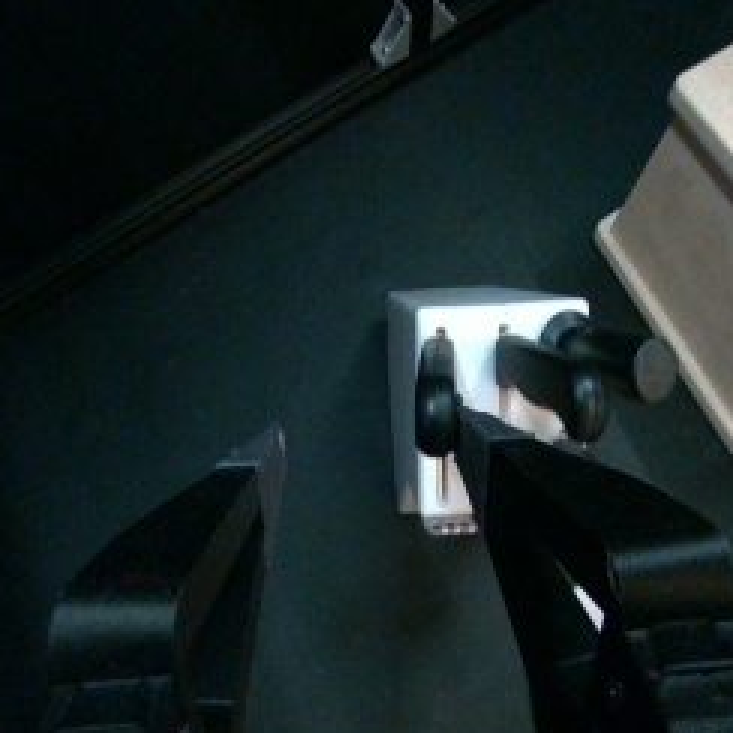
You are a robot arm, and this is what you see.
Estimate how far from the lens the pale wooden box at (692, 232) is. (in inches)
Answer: Approximately 11.2 in
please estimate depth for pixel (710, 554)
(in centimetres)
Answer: Approximately 7.3 cm
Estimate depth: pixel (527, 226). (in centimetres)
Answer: Approximately 35.3 cm
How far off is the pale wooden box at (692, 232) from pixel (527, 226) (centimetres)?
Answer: Approximately 10.5 cm
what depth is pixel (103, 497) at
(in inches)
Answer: Approximately 11.9 in
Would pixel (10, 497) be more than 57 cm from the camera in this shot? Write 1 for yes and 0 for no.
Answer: 0
